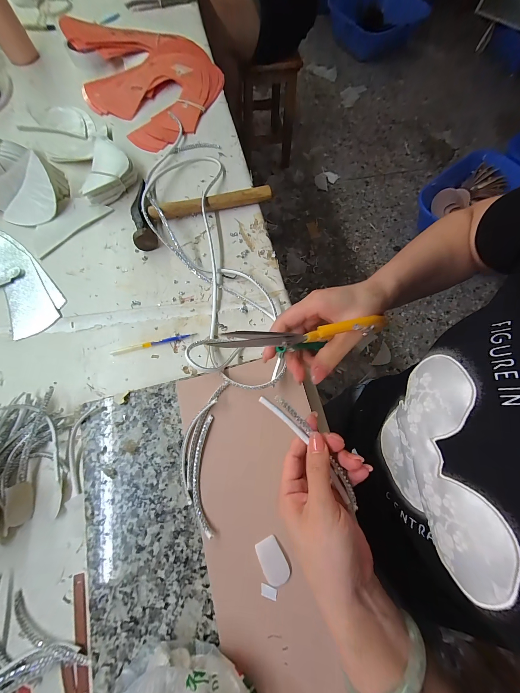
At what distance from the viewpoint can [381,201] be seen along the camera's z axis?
1.431 metres

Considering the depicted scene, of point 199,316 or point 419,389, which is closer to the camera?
point 419,389

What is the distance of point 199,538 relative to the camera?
0.273 metres

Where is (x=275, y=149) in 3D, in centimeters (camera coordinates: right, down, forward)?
(8.9, -110.1, 140.6)

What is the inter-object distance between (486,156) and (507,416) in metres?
1.883

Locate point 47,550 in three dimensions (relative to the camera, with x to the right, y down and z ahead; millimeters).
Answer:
(-243, 233, 288)

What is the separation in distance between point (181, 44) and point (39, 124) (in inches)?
14.48

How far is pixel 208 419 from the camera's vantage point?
1.004 feet

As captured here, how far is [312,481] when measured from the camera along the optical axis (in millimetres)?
212

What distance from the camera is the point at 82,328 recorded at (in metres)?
0.371

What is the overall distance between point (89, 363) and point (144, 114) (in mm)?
533

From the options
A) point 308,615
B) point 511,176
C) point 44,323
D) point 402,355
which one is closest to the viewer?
point 308,615

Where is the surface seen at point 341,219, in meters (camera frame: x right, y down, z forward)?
(0.447, -0.695, 1.374)

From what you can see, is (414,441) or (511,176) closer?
(414,441)

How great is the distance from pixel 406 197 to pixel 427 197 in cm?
17.3

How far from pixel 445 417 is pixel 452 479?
0.138 feet

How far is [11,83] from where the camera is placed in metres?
0.559

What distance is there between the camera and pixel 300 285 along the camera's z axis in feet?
3.976

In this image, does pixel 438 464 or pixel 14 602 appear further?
pixel 14 602

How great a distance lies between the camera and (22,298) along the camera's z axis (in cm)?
38.3

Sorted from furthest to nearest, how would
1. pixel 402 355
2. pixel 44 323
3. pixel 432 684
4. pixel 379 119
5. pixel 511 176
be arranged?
pixel 379 119 > pixel 511 176 > pixel 402 355 > pixel 44 323 > pixel 432 684

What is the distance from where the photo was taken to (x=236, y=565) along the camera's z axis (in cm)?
26.6

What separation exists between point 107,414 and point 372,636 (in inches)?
12.73
